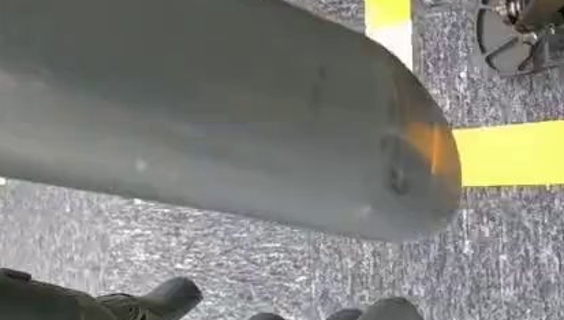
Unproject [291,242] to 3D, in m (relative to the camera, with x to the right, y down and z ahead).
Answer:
(0.011, 0.107, 0.761)

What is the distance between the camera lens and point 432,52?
25.15 inches

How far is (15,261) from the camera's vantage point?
1251mm

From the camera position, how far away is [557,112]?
0.554m

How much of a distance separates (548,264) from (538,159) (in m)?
0.099

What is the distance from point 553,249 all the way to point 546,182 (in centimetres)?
6.2

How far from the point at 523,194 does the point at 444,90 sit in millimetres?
135

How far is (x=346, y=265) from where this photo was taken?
70.3 centimetres

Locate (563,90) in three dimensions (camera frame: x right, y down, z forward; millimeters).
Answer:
(258, -63, 552)

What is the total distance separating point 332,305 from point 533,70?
0.349 m

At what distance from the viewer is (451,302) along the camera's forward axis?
0.619 metres

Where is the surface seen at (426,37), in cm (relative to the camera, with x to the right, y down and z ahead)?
(15.5, -13.1, 64.4)

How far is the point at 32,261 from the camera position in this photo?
3.960ft

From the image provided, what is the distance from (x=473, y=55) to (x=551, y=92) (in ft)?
0.285

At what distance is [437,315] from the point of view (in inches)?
24.72

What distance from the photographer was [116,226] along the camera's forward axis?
1008 millimetres

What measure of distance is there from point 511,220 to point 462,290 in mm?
90

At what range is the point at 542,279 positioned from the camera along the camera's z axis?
1.838 ft
